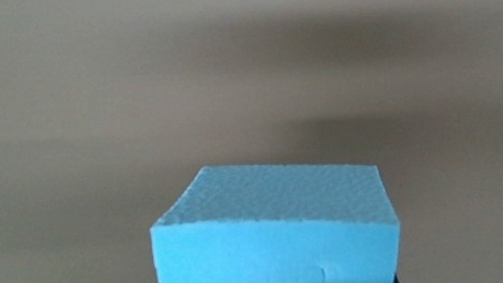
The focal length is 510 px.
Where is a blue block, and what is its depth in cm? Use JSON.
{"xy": [276, 258], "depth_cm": 11.6}
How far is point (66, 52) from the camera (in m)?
0.265
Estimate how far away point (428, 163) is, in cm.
29.2
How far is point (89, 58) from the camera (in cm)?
26.7
